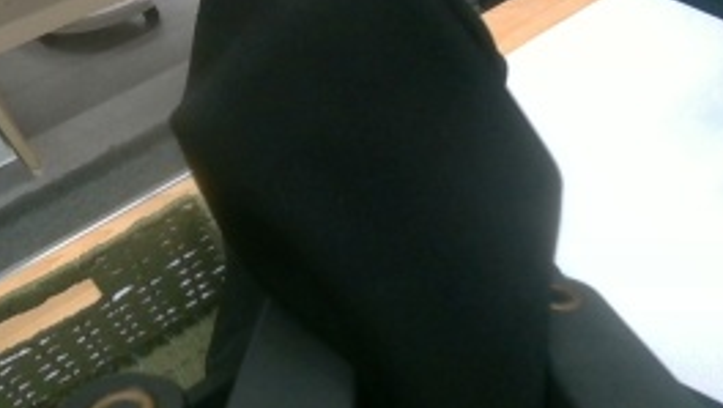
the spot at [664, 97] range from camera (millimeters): 599
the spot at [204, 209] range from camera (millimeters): 404
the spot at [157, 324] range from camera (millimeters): 451
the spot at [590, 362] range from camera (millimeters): 67
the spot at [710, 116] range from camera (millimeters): 577
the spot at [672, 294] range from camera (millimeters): 460
